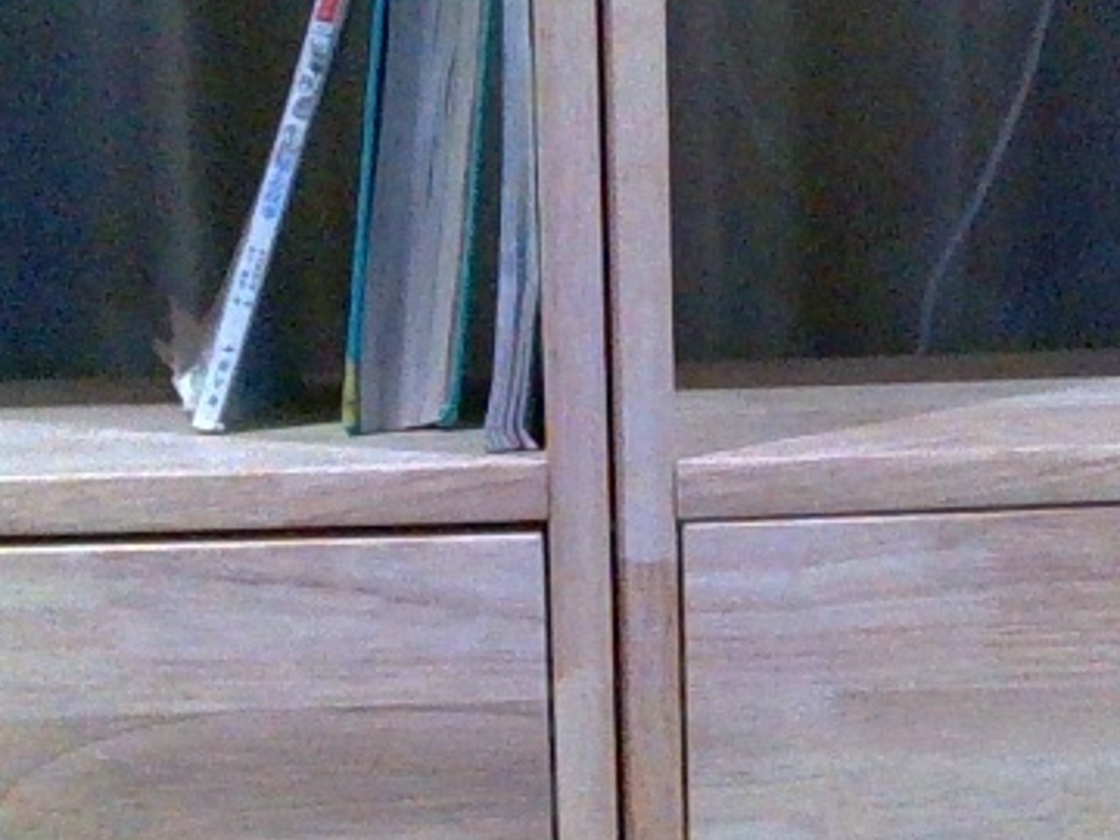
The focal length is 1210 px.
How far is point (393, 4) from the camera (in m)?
0.415
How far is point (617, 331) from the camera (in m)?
0.363
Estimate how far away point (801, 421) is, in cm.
42.9
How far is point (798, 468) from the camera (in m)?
0.370
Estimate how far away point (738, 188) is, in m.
0.817
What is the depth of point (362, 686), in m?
0.364
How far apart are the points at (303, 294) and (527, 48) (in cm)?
12.5
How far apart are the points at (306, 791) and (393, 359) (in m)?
0.146
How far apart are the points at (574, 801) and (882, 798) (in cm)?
9.8
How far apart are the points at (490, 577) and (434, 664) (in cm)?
3.8
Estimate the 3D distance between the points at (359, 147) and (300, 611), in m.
0.162
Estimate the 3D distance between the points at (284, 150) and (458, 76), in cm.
7.0
